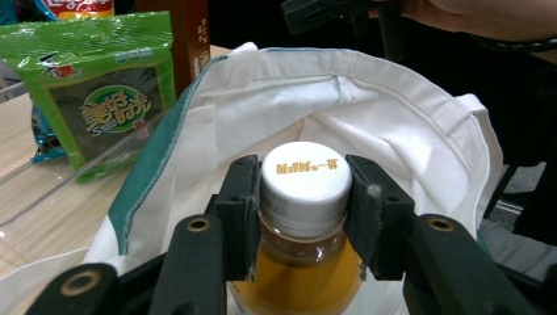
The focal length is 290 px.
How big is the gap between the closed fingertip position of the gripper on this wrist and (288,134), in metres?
0.182

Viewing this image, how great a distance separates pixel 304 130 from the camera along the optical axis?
0.300 meters

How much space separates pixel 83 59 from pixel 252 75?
0.126m

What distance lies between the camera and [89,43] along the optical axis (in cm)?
21.1

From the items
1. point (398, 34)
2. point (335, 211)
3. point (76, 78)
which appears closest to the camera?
point (335, 211)

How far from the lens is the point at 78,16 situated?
0.781 ft

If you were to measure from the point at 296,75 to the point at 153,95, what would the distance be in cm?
13.4

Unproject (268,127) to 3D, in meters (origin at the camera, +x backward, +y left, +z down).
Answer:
(-0.261, 0.009, -0.027)

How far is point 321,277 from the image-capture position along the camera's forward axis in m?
0.093

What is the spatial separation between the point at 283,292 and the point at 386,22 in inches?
11.69

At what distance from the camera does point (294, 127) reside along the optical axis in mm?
293

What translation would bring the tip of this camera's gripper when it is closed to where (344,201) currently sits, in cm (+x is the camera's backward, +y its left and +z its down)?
(2.4, -1.1, 0.6)

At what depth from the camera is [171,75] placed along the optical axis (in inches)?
10.19

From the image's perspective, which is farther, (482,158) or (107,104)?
(107,104)

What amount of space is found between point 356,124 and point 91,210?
274mm

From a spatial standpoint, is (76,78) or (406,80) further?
(406,80)

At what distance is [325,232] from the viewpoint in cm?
8.9

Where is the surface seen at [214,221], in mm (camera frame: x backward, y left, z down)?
(-70, 16, 16)

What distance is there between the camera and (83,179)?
288 mm

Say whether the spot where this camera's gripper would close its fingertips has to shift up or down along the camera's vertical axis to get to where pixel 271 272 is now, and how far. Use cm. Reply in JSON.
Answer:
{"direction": "down", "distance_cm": 3.1}

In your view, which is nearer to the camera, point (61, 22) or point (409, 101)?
point (61, 22)

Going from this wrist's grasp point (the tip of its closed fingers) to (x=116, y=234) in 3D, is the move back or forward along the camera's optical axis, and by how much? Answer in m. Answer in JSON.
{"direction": "forward", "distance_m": 0.032}

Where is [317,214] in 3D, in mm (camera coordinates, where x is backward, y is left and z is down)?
(-85, -11, 17)

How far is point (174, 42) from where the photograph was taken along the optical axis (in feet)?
0.898

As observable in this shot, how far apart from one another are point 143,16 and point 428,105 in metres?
0.253

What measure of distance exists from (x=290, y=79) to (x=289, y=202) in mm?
188

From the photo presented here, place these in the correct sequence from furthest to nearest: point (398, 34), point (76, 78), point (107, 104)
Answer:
point (398, 34) → point (107, 104) → point (76, 78)
